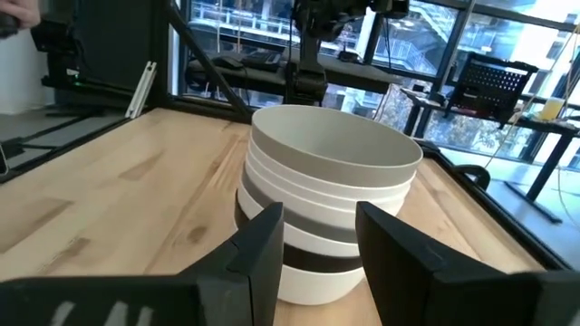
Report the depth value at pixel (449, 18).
~327.2 cm
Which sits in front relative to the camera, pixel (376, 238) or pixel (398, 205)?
Pixel (376, 238)
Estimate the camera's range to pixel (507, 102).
~223.9 cm
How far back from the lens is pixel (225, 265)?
~6.1 cm
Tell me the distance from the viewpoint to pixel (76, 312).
~3.6 cm
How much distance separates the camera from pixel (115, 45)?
~69.2 cm
